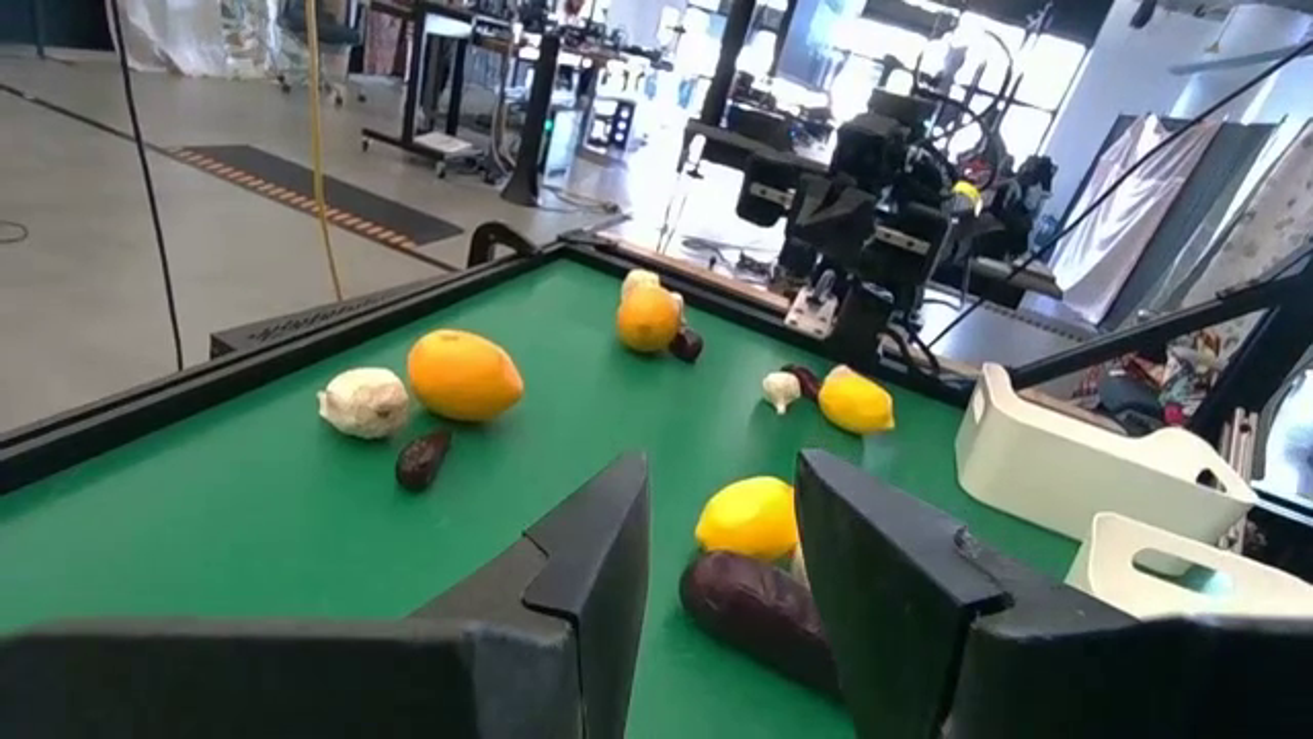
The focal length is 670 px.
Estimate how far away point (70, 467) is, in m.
0.33
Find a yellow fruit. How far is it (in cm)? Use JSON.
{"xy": [466, 382], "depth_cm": 42.2}
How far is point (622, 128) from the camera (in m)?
4.90
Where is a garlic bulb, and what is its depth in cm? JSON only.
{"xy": [362, 399], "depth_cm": 38.7}
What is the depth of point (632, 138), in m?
4.95
